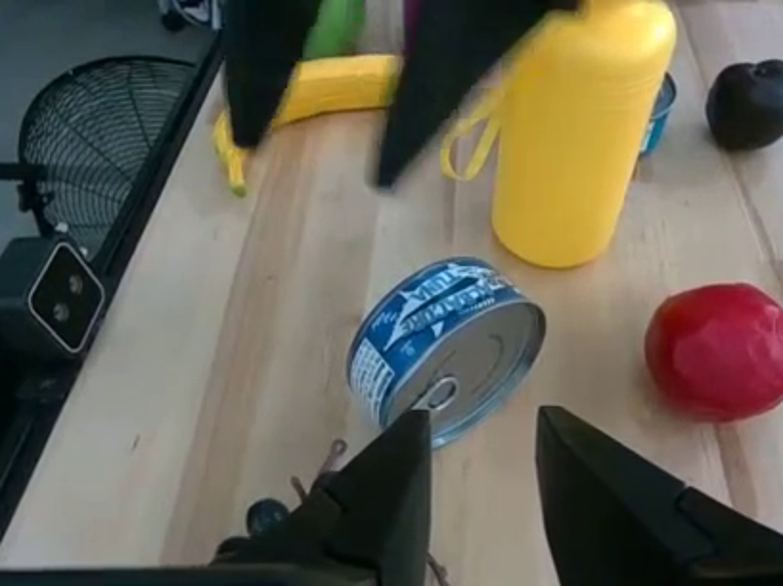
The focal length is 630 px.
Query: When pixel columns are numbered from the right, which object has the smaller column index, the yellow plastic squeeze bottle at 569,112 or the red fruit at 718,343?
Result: The red fruit.
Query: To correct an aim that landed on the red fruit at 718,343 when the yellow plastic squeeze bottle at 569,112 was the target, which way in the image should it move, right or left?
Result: Left.
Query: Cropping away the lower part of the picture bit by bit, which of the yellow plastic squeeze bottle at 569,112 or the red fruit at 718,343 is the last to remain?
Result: The yellow plastic squeeze bottle.
